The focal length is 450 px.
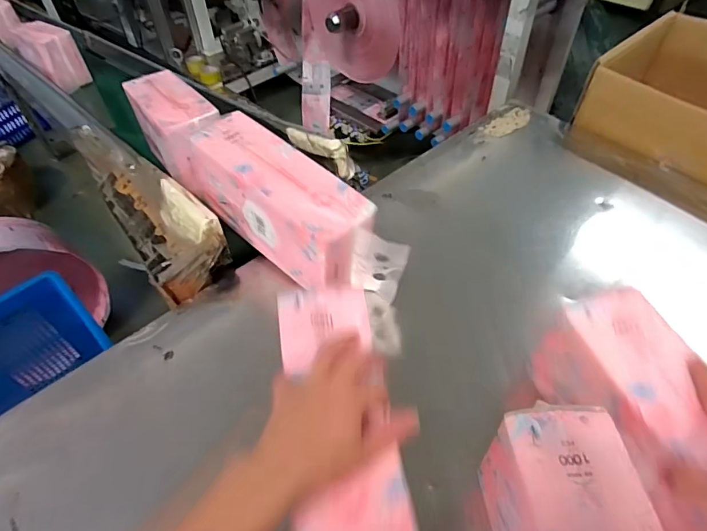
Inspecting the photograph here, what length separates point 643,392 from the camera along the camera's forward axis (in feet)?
1.255

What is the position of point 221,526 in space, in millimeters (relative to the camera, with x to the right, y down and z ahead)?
(-77, 152, 263)

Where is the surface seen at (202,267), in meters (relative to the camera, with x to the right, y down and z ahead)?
(-0.207, 0.003, 0.619)

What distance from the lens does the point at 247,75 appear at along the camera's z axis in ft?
7.915

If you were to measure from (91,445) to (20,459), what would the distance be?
0.068m

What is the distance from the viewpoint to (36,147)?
7.478 feet

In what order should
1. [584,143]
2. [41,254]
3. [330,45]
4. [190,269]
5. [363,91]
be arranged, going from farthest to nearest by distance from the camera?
[363,91], [330,45], [41,254], [584,143], [190,269]

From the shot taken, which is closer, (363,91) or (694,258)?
(694,258)

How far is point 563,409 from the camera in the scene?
1.241 feet

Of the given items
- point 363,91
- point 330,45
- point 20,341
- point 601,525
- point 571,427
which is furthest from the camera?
point 363,91

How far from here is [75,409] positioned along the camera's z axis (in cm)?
53.6

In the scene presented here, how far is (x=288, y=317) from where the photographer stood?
438 mm

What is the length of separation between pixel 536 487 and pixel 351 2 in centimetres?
181.8

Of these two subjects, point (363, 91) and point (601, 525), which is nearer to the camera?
point (601, 525)

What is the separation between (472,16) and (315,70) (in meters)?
0.840

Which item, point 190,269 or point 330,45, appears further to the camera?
point 330,45

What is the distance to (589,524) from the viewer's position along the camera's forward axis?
0.323m

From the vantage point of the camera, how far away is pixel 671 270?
2.162ft

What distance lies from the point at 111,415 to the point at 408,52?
1.544 metres

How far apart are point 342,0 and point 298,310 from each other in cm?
170.0

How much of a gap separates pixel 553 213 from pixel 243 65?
220.1cm

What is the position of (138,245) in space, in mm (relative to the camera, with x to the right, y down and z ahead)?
(-317, -29, 667)

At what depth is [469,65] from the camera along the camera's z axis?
1.483 m
